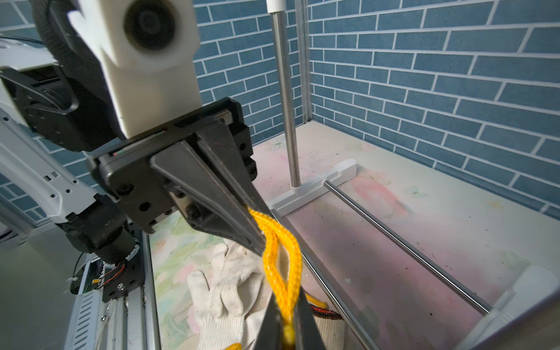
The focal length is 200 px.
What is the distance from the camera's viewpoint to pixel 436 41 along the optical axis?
0.450 metres

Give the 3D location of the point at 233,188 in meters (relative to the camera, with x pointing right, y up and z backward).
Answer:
(-0.029, -0.004, -0.118)

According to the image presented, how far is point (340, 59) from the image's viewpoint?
67.8cm

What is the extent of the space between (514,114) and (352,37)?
0.441m

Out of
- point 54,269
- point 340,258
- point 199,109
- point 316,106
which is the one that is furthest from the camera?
point 316,106

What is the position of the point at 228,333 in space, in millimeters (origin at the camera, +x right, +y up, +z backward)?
(-85, -221, -305)

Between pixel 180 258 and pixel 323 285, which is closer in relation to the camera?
pixel 323 285

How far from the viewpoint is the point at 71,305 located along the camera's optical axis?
0.384 m

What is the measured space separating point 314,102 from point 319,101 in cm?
3.3

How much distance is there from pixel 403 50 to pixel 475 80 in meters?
0.177

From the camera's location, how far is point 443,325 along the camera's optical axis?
28.4 cm

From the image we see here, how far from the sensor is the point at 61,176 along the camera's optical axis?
0.320 m

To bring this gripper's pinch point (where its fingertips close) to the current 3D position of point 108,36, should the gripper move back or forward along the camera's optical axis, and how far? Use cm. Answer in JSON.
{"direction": "back", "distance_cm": 2.3}

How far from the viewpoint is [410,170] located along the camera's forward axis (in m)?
0.550

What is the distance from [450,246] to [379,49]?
50.5cm

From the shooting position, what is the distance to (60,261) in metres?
0.470

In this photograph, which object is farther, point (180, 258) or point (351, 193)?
point (351, 193)

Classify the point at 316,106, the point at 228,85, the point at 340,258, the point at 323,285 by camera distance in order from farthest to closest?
the point at 316,106, the point at 228,85, the point at 340,258, the point at 323,285

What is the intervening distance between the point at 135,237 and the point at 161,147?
1.544ft

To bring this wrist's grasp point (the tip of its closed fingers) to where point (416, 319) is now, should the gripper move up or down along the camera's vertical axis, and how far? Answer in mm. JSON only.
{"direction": "down", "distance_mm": 142}

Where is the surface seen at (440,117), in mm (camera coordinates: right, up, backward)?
(407, 152, -505)

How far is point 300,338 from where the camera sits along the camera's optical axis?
0.195 feet

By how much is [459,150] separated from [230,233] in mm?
620

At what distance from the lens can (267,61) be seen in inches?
28.96

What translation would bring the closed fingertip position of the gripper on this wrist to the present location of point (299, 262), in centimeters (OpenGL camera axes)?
(0.6, 2.0, 1.4)

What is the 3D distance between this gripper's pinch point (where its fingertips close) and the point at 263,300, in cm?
28.9

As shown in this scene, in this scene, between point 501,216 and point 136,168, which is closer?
point 136,168
